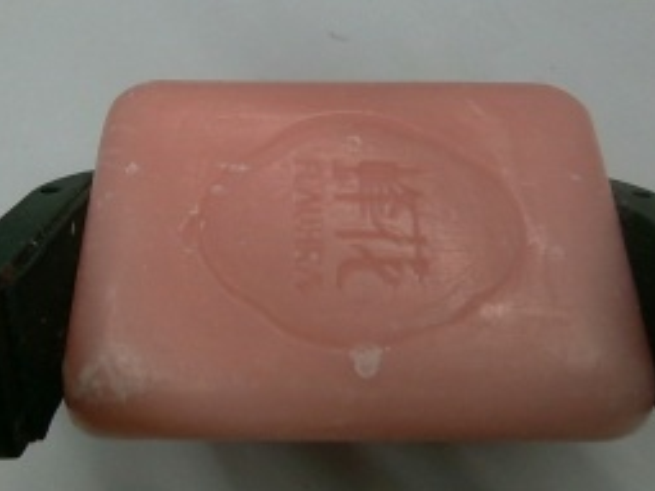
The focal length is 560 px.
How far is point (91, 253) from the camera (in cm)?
7.5
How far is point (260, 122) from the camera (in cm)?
8.1
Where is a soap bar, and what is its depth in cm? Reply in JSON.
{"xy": [358, 258], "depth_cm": 7.2}
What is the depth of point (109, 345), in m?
0.07
